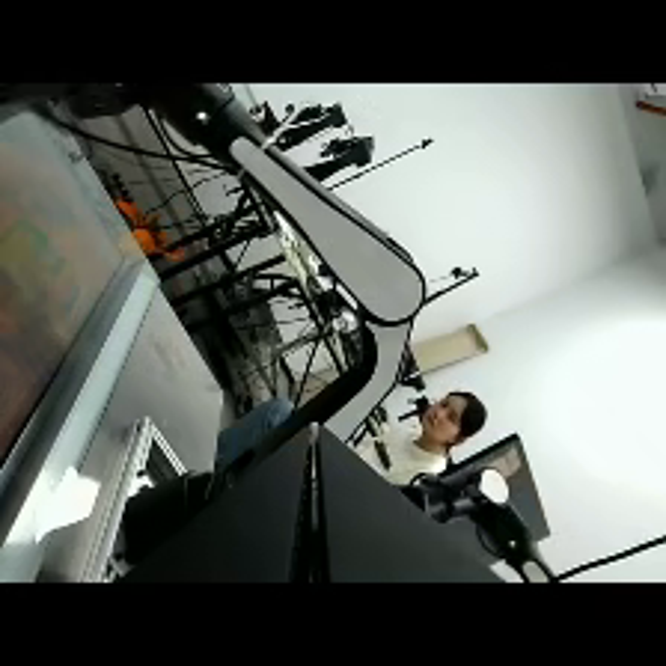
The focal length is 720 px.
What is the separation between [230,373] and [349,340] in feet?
3.07

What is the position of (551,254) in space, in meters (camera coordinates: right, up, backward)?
(1.605, 0.597, -4.754)

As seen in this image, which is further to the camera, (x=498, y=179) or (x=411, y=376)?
(x=498, y=179)

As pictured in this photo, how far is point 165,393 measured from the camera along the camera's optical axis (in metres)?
1.01

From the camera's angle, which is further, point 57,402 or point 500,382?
point 500,382

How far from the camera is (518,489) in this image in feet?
5.40

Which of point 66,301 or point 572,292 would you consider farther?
point 572,292

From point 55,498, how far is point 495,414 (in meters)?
3.69

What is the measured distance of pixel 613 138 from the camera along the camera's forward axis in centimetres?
444.6

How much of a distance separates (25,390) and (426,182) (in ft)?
13.18

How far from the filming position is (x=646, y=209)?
15.346 feet

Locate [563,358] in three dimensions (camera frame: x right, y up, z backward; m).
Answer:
(1.517, -0.088, -4.283)

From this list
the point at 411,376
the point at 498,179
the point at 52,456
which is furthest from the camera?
the point at 498,179

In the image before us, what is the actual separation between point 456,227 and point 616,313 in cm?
113.2

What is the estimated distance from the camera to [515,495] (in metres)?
1.66

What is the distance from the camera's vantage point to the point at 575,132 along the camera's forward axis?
440.4cm

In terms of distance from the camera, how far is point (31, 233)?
81.7cm

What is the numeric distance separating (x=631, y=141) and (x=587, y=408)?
179.5 centimetres

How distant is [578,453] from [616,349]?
2.901ft

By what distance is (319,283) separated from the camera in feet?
9.74

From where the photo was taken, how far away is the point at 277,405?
2.64 meters

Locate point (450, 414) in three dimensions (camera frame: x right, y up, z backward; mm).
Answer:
(498, -254, -2547)

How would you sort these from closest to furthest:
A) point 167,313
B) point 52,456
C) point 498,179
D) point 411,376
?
point 52,456 < point 167,313 < point 411,376 < point 498,179
